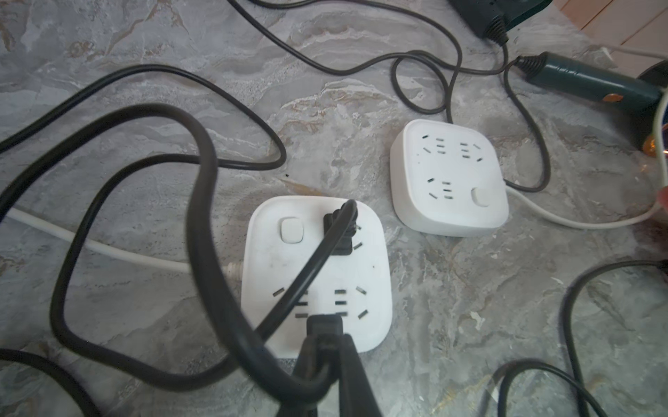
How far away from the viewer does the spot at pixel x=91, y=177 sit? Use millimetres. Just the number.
170

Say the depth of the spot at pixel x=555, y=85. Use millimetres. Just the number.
307

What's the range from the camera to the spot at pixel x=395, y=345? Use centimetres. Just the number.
17

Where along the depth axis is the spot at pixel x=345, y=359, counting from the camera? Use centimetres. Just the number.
8

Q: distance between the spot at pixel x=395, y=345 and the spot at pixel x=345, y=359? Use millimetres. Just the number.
113

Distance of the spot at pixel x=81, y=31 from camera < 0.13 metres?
nope

